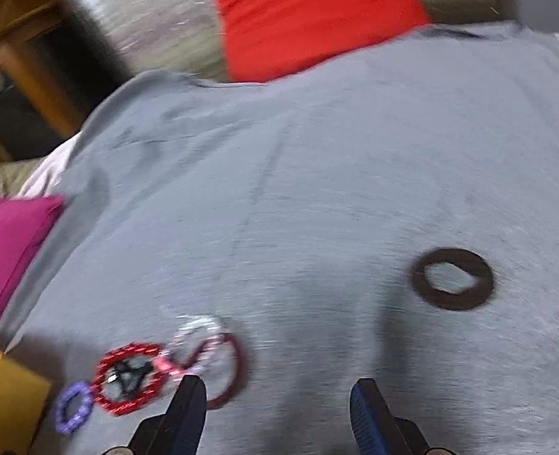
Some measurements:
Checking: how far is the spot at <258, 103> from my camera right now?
51.7 centimeters
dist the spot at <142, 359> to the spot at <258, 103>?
38.2 centimeters
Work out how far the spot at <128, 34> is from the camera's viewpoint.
89.1 centimeters
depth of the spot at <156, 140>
54.8 centimeters
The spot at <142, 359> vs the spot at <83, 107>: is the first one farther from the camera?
No
